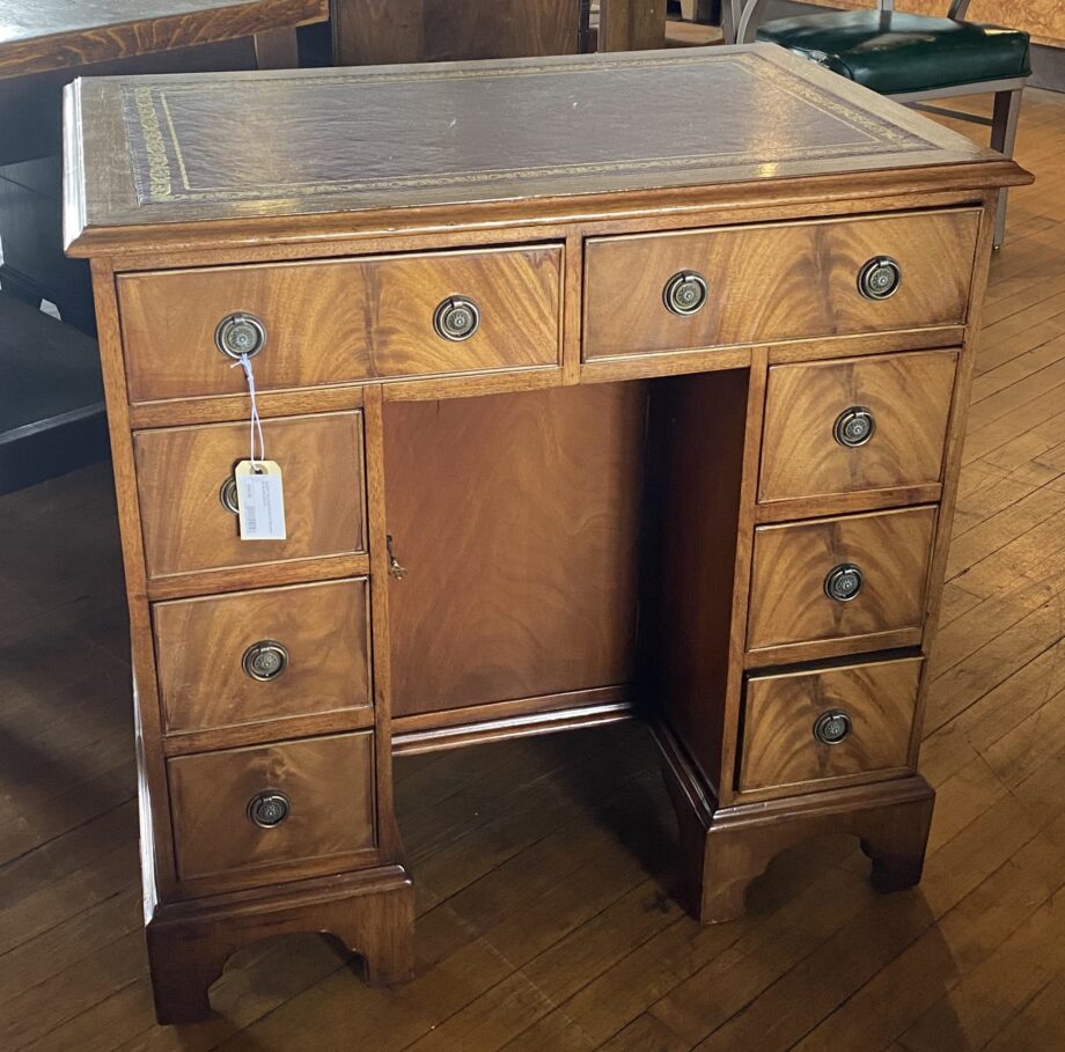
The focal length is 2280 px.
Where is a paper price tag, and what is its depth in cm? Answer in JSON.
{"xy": [259, 500], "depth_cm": 197.8}
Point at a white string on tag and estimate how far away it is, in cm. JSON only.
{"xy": [254, 412], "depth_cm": 194.7}
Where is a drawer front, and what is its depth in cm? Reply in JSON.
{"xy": [340, 318], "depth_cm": 193.6}
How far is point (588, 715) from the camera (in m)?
2.54
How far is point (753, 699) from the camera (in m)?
2.23
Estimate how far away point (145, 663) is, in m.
2.03
